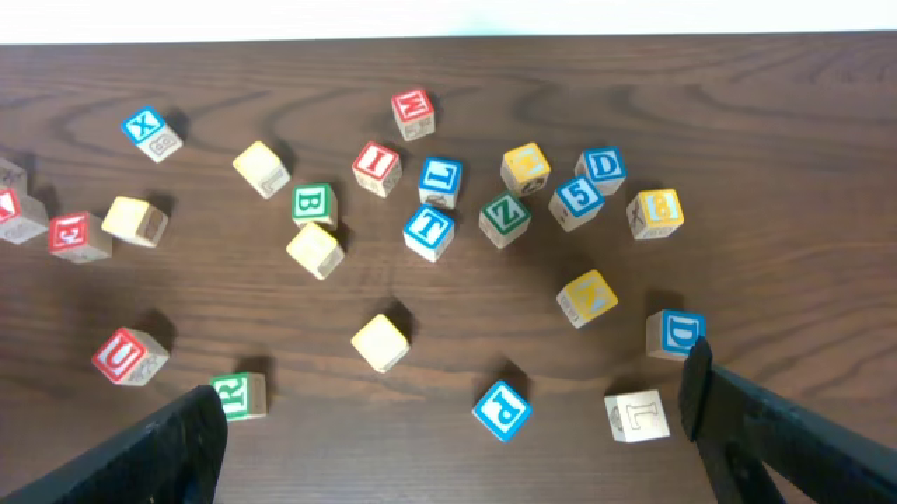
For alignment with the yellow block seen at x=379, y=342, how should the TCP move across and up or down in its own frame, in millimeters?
48 mm left / 125 mm down

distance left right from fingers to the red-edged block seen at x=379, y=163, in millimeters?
56 mm left

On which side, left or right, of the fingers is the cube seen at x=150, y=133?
left

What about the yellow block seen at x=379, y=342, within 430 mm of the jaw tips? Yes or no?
yes

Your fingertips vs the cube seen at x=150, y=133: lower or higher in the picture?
lower

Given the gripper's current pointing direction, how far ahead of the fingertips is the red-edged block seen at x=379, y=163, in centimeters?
30.1 cm

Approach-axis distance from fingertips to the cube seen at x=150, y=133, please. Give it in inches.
12.8 in

